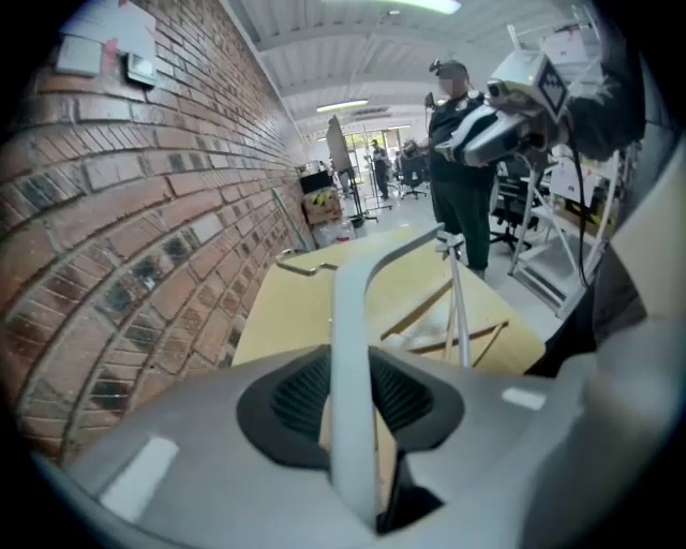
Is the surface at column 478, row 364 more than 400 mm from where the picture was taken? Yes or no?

no

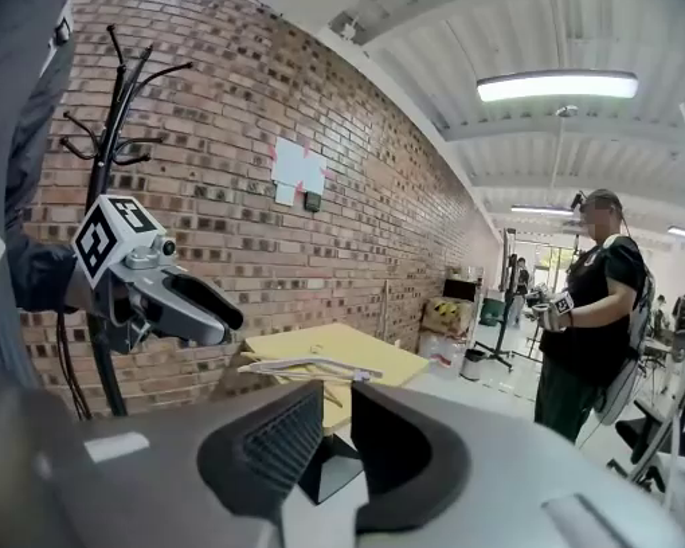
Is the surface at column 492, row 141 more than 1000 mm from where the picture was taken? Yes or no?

yes

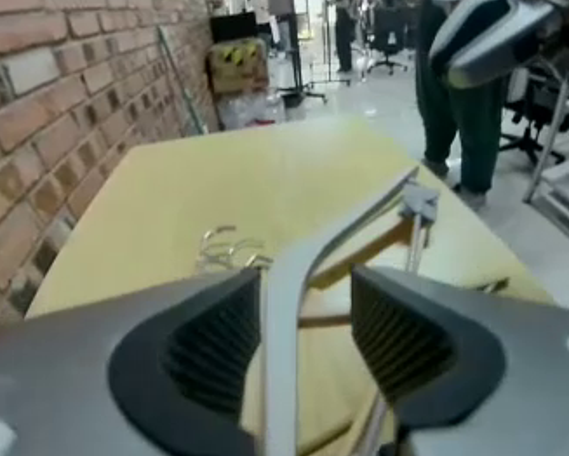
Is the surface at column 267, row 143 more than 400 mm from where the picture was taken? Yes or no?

yes

